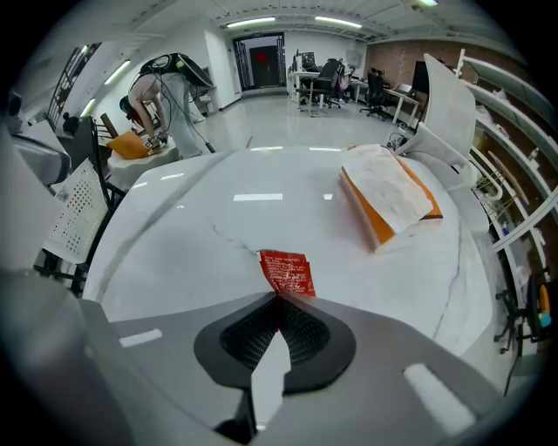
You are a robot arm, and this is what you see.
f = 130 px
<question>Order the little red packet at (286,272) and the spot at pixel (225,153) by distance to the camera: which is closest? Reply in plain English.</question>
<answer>Looking at the little red packet at (286,272) and the spot at pixel (225,153), what sits nearer the lens is the little red packet at (286,272).</answer>
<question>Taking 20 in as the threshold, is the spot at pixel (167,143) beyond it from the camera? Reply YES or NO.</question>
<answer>YES</answer>
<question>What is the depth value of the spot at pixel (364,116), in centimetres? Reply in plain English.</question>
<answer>Relative to the camera, the spot at pixel (364,116) sits at a depth of 199.3 cm.</answer>
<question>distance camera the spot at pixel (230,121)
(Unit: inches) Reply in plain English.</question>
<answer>The range from the camera to the spot at pixel (230,121) is 75.3 in.</answer>
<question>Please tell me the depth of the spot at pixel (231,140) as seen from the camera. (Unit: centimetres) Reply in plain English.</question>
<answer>The spot at pixel (231,140) has a depth from the camera of 137.8 cm.</answer>
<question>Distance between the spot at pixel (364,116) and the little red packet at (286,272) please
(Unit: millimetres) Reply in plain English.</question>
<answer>The 3D distance between the spot at pixel (364,116) and the little red packet at (286,272) comes to 3530 mm.</answer>
